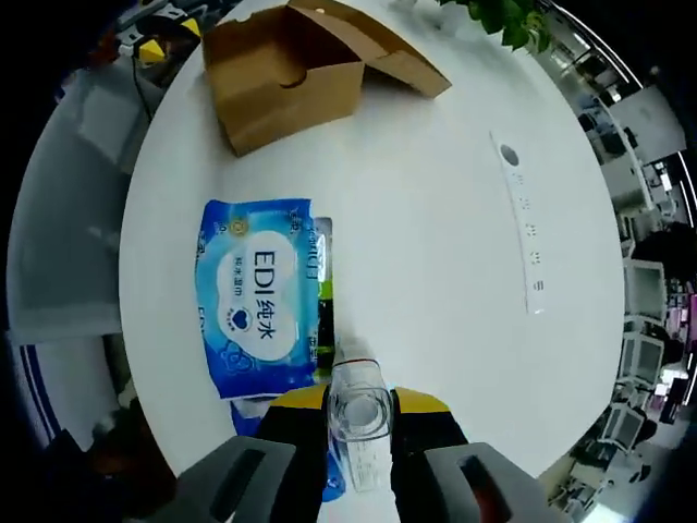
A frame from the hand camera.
Input: What is the depth value of the surface at column 390, row 269? No need to be exact.
Output: 0.23 m
Input: What is the depth value of the surface at column 292, row 251? No need to be exact.
Output: 0.18 m
Input: What is the depth value of the surface at column 327, row 173? No need to be exact.
Output: 0.23 m
Input: What is the depth value of the surface at column 269, row 384? No need to be exact.
Output: 0.17 m
Input: What is the depth value of the surface at column 266, row 160? No need to be exact.
Output: 0.22 m
Input: What is the depth value of the surface at column 503, row 316? No need to be exact.
Output: 0.26 m
